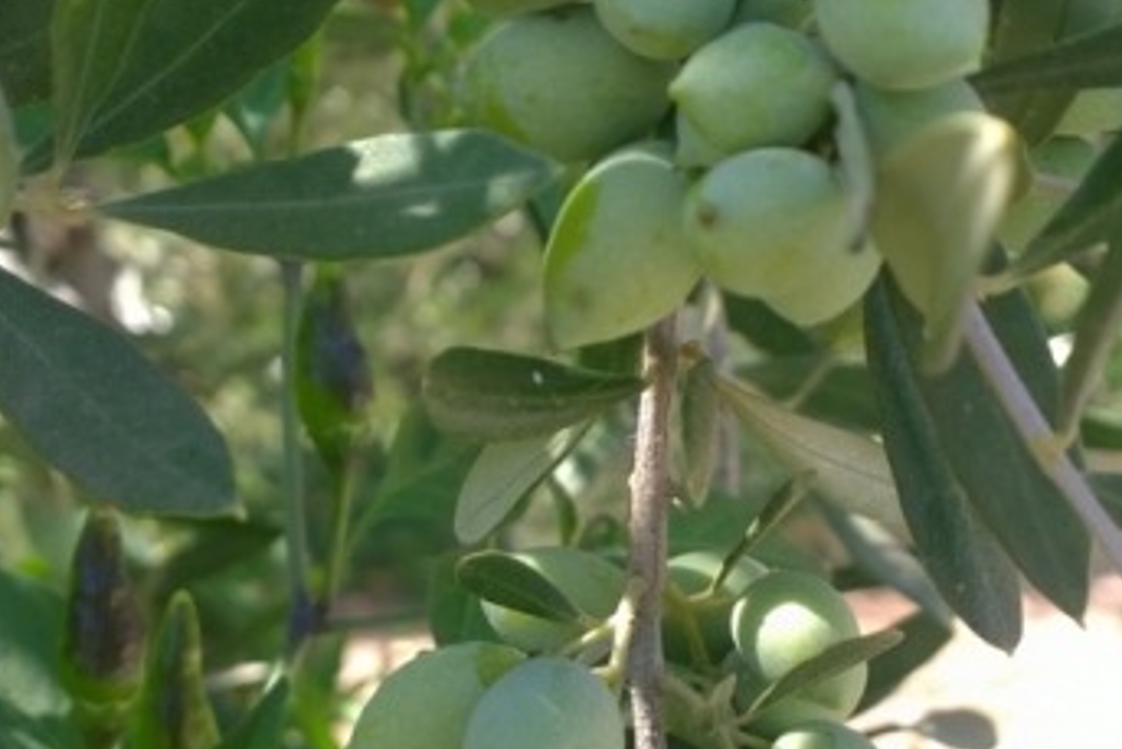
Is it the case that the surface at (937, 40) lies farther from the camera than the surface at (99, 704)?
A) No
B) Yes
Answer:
A
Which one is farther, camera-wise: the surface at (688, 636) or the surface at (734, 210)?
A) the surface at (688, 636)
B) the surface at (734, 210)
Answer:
A
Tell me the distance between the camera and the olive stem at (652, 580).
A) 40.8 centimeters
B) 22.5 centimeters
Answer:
A
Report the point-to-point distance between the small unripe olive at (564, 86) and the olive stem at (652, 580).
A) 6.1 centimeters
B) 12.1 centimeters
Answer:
A
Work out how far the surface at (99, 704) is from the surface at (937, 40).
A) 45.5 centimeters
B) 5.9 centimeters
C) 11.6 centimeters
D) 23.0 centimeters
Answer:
D
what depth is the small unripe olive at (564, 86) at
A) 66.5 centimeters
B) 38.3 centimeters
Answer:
B
